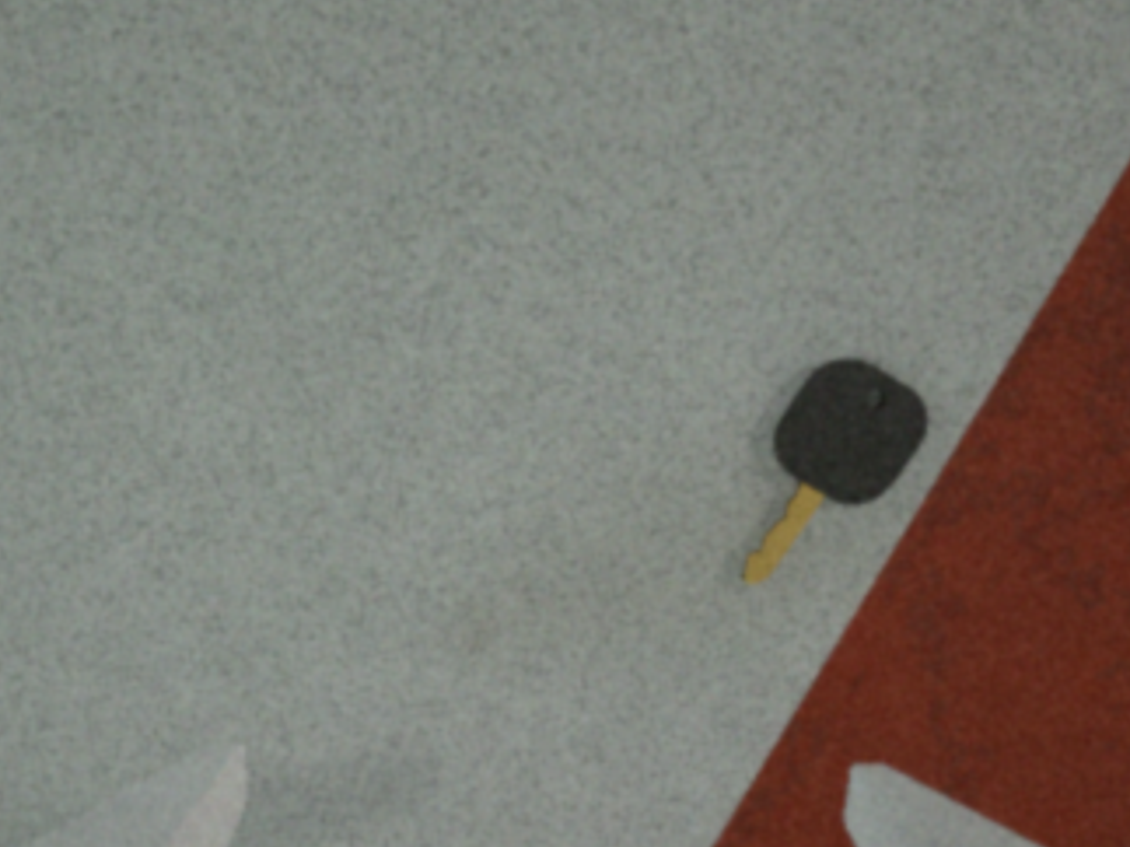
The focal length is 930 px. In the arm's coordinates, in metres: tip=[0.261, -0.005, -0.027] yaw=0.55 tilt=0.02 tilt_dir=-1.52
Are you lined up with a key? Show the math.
Key: pixel (837, 446)
Going straight down, the gripper lands at: (536, 679)
Error right in the image ≈ 0.058 m
Error up in the image ≈ 0.054 m
Image right, in the arm's axes = (cos(yaw), sin(yaw)) = (cos(0.55), sin(0.55)) = (0.853, 0.523)
Image up, in the arm's axes = (-sin(yaw), cos(yaw)) = (-0.523, 0.853)
Move = error right × image right + error up × image up = 0.058 × (0.853, 0.523) + 0.054 × (-0.523, 0.853) = (0.021, 0.076) m
Target = tip + move = (0.261, -0.005) + (0.021, 0.076) = (0.282, 0.071) m
Distance to move = √(0.021² + 0.076²) = 0.079 m
Lined up (within 0.02 m)? 0.079 ≥ 0.02, so no
